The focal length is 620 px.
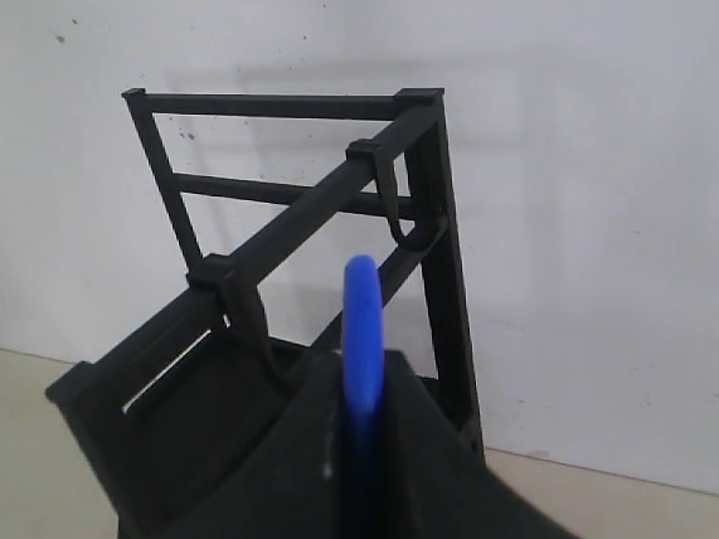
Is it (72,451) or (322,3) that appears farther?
(72,451)

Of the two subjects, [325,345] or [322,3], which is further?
[322,3]

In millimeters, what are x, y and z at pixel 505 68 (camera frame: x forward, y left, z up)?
(396, -95, 130)

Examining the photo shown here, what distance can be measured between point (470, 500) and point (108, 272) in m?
0.695

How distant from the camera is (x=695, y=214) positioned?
0.398 metres

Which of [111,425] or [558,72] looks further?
[558,72]

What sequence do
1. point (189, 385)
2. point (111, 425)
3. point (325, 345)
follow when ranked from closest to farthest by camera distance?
point (111, 425), point (325, 345), point (189, 385)

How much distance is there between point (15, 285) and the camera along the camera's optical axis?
0.803 meters

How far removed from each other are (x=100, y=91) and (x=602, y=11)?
1.413 feet

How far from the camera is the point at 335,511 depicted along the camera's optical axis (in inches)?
2.76

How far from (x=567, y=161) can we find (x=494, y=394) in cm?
24.2

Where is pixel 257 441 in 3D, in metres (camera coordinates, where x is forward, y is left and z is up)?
(0.217, 0.035, -0.058)

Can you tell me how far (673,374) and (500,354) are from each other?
130 mm

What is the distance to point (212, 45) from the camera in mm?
484

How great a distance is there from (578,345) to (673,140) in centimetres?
18.3

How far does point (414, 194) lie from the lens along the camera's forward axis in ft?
1.055

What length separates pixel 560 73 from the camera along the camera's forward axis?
1.258 feet

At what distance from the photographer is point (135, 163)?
0.592 metres

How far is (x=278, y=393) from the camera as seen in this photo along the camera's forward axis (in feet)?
0.740

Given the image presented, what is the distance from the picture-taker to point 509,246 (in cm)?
46.9

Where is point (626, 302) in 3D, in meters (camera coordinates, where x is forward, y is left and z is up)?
(0.456, -0.194, -0.024)

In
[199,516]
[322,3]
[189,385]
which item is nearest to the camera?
[199,516]

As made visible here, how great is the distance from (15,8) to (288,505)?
62.3 centimetres
